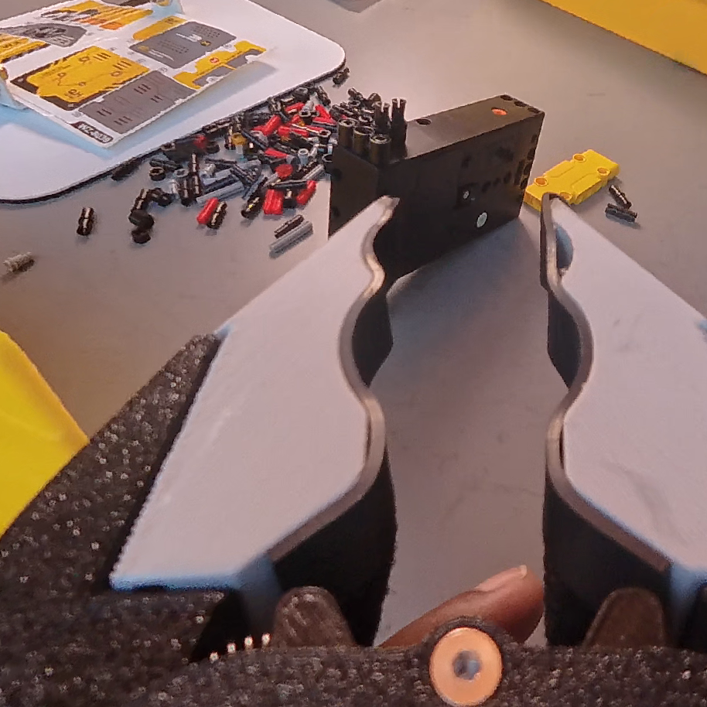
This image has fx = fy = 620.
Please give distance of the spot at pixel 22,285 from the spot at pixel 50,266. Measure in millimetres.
The distance is about 13 mm.
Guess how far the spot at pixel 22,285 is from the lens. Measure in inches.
11.8 in.
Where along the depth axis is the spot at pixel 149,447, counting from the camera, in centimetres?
The camera is 8.5 cm from the spot at pixel 149,447.
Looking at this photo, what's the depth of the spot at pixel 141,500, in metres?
Looks like 0.079 m.
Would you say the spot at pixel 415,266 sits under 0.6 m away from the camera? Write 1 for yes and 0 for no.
1
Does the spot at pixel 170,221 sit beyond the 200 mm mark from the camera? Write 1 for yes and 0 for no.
1
